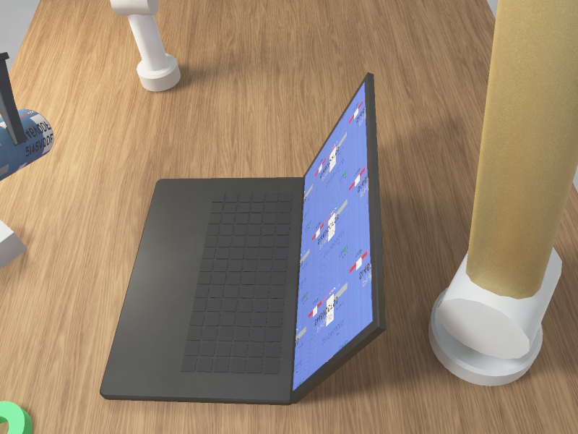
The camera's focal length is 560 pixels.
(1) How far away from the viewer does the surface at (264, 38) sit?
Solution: 1035 mm
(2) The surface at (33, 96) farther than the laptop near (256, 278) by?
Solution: 285 mm
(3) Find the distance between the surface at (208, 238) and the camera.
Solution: 746 mm
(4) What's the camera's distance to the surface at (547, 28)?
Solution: 310 mm
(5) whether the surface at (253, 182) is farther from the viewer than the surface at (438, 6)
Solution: nope
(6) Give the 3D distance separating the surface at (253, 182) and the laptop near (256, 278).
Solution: 162 mm
